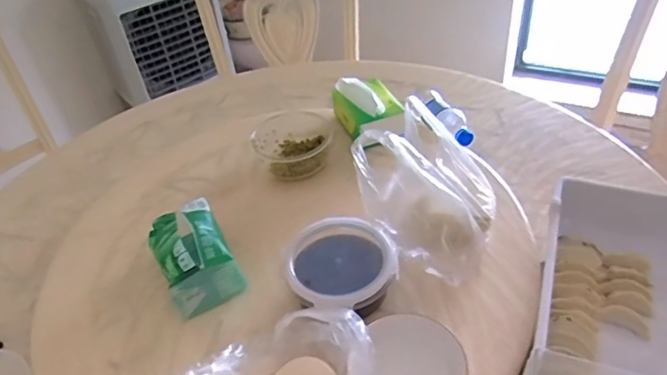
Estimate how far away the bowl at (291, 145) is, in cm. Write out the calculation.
Edges: (249, 137), (332, 137)
True size ≈ 14.7 cm
Size in the image = 332 - 249 = 83 px
Focal length ≈ 520 px
Distance = focal length × true size / size in the image = 520 × 14.7 / 83 = 92.1 cm
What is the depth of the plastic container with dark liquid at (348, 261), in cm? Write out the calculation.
Edges: (285, 265), (398, 265)
True size ≈ 15.0 cm
Size in the image = 398 - 285 = 113 px
Distance = focal length × true size / size in the image = 520 × 15.0 / 113 = 69.0 cm
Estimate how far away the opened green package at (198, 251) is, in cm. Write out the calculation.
Edges: (170, 212), (216, 306)
True size ≈ 15.0 cm
Size in the image = √((216 - 170)² + (306 - 212)²) = 105 px
Distance = focal length × true size / size in the image = 520 × 15.0 / 105 = 74.3 cm
